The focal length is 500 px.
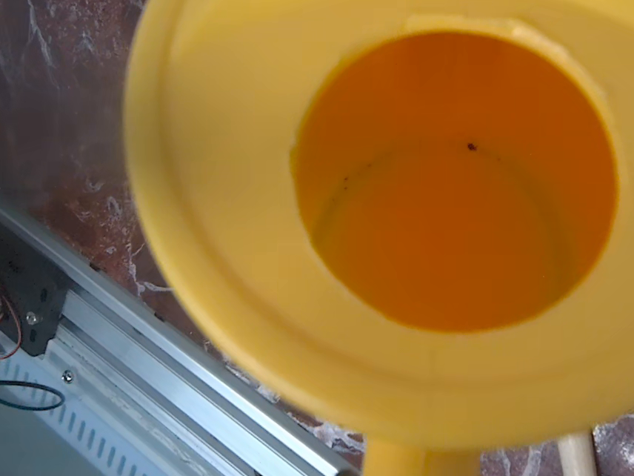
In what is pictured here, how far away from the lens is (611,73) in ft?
0.194

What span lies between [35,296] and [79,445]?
0.116 meters

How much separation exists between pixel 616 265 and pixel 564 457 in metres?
0.232

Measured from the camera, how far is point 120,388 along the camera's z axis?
0.418 meters

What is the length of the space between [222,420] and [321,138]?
1.085 ft

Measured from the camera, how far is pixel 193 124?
7.0 cm

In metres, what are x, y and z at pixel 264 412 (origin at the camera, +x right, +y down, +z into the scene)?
(-0.032, 0.108, 0.354)

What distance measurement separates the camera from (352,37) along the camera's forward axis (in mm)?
69

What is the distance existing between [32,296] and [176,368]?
0.135 meters

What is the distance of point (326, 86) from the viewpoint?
69 mm

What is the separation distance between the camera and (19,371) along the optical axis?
468 mm

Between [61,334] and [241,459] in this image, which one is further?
[61,334]

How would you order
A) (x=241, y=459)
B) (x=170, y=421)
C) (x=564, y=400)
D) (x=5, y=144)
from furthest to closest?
(x=5, y=144)
(x=170, y=421)
(x=241, y=459)
(x=564, y=400)

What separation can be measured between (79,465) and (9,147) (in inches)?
9.54

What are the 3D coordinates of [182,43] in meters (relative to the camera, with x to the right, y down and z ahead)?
(-0.018, -0.026, 0.074)

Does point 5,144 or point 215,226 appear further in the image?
point 5,144

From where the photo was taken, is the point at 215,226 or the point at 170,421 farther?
the point at 170,421

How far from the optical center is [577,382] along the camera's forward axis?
52 millimetres

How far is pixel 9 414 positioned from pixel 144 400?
0.154 metres

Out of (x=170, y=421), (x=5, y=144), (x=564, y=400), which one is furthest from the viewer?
(x=5, y=144)

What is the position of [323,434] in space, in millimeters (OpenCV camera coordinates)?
(7, 117, 334)

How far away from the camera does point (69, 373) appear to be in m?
0.433

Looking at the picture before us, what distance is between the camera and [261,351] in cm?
6.0
